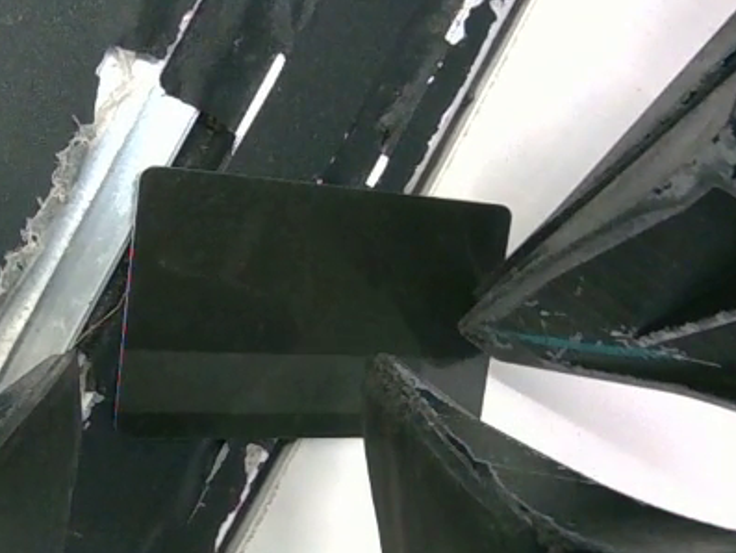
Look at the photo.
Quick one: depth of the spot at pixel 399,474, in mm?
I'd say 118mm.

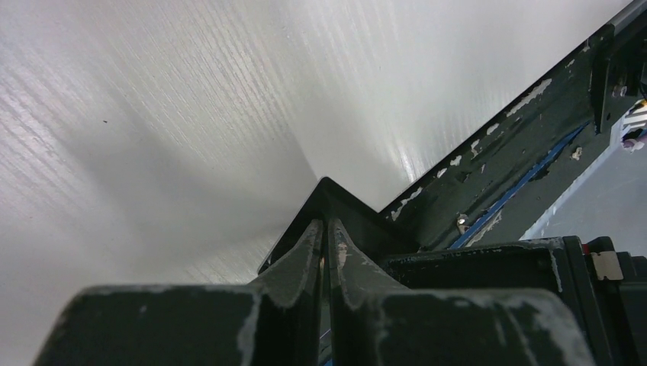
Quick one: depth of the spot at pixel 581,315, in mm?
I'd say 110mm.

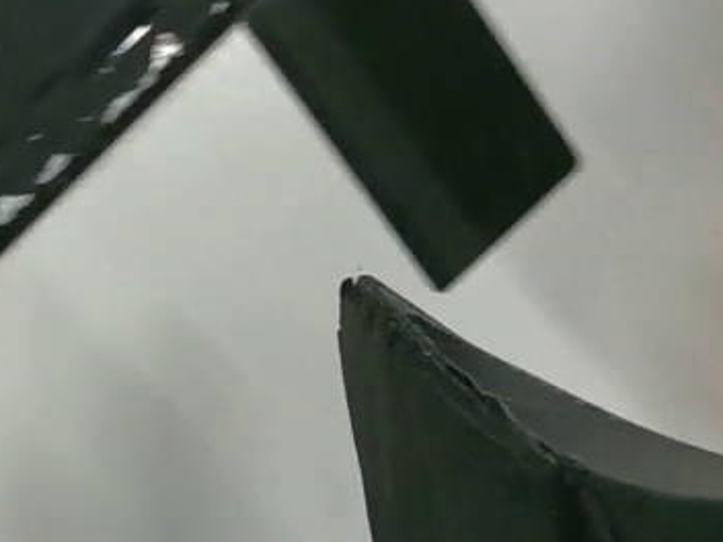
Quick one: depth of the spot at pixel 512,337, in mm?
I'd say 243mm.

